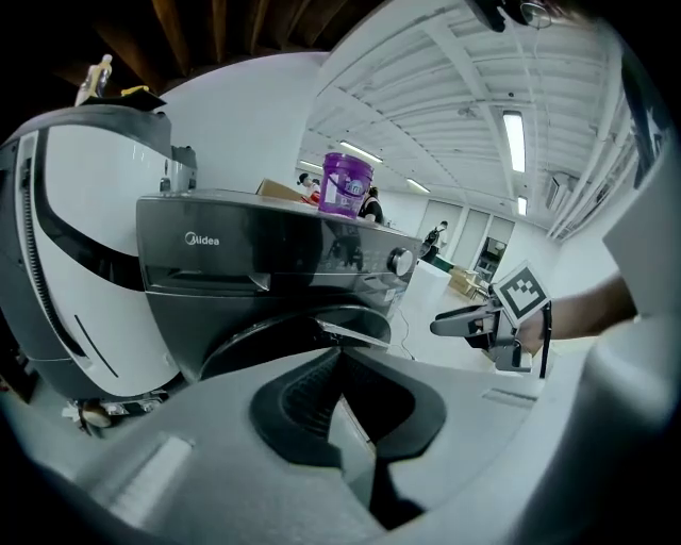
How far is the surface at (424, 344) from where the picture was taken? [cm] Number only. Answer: 181
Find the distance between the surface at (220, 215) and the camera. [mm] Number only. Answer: 169
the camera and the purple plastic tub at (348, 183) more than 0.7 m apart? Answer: No
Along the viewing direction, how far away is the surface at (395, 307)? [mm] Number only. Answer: 470
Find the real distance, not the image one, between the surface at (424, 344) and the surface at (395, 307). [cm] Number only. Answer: 181
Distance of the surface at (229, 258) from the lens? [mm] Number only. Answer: 192
